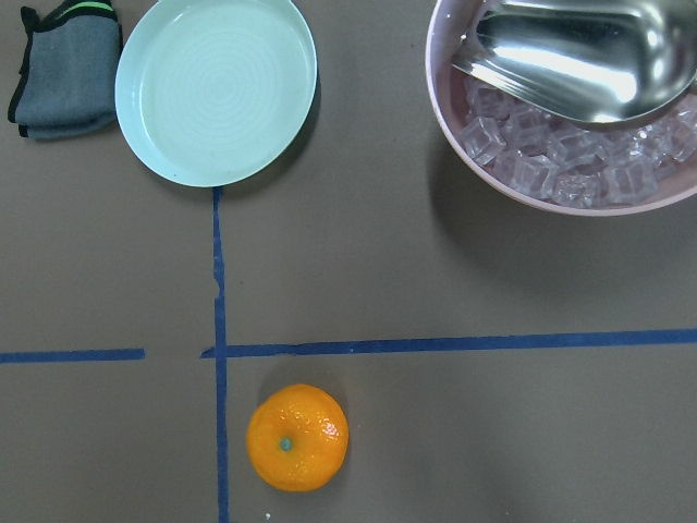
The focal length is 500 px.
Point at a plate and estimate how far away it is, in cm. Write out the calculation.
Position in the image: (216, 75)
Endpoints: (115, 93), (313, 93)
Size in the image = 313 - 115 = 198 px
Physical size ≈ 18.1 cm
Distance = focal length × physical size / size in the image = 500 × 18.1 / 198 = 45.7 cm
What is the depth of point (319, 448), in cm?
35.2
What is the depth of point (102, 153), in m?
0.469
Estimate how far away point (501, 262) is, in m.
0.387
